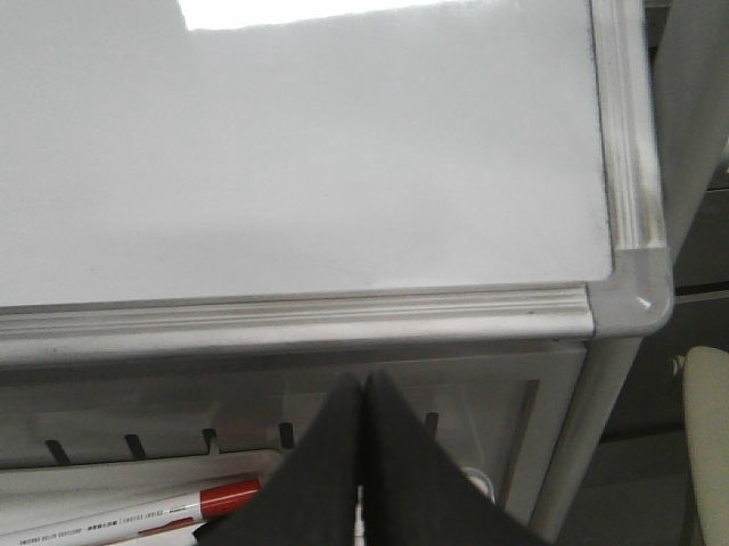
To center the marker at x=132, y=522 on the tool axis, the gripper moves 11.9 cm to the left and 15.5 cm down.
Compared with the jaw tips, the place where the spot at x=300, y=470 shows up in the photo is lower.
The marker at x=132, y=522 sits 23.2 cm from the gripper's fingertips.
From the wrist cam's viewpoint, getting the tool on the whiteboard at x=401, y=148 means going up.
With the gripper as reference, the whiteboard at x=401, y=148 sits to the right.
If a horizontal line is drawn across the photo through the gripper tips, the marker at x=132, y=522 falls below it.
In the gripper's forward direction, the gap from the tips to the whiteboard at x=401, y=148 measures 9.9 cm.
